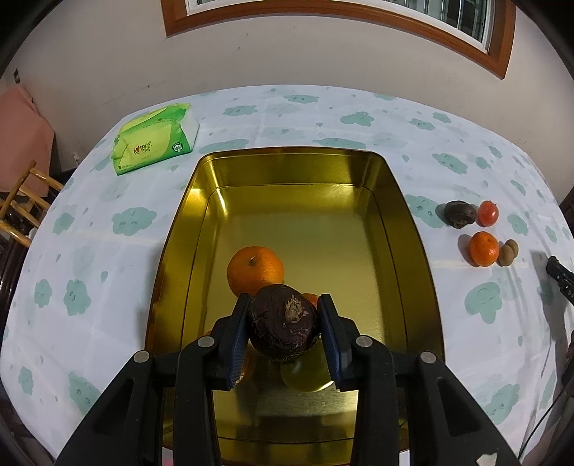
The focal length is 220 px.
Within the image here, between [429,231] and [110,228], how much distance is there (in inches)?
14.46

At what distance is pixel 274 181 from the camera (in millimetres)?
222

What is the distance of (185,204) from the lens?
0.532 feet

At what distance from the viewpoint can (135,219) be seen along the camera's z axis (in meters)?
0.21

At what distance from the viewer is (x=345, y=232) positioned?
0.20 m

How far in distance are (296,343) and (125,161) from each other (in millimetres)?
331

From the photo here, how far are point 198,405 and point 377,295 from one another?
0.16 m

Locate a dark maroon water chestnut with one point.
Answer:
(283, 328)

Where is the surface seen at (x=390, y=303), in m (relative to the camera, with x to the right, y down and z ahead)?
(0.085, 0.049, 0.161)

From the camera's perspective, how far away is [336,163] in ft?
0.66

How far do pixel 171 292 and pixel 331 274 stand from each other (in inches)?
4.90

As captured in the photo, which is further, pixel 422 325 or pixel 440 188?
pixel 440 188

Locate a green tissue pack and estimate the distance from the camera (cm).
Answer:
(154,138), 23.6 cm

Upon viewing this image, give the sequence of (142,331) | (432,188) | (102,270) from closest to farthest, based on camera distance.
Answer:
(142,331) → (102,270) → (432,188)

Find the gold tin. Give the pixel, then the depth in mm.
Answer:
(395, 186), 164 mm

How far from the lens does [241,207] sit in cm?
21.5

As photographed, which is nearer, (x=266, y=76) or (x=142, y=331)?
(x=142, y=331)

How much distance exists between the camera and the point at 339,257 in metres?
0.18

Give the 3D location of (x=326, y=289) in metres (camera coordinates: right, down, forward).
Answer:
(0.032, 0.036, 0.171)

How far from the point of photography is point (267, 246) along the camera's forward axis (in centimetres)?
19.2
